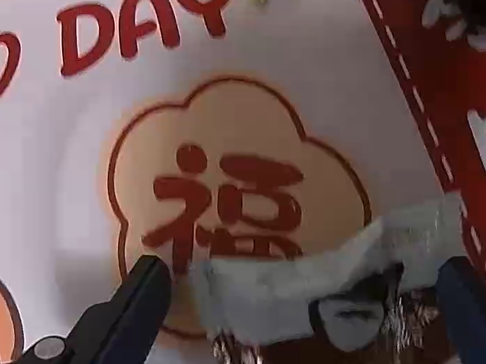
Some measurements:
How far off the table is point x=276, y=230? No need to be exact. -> About 0 millimetres
